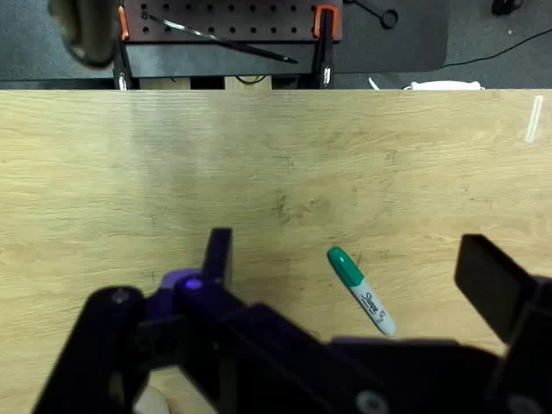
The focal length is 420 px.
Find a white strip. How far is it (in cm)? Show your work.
Location: (533, 118)
Edge pixels: (528, 143), (539, 94)
Apparent size = √((539 - 528)² + (143 - 94)²) = 50 px
True size ≈ 5.9 cm
Distance = focal length × true size / apparent size = 420 × 5.9 / 50 = 49.6 cm
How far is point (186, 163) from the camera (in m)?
0.45
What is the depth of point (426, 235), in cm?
52.1
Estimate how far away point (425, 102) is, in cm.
48.8
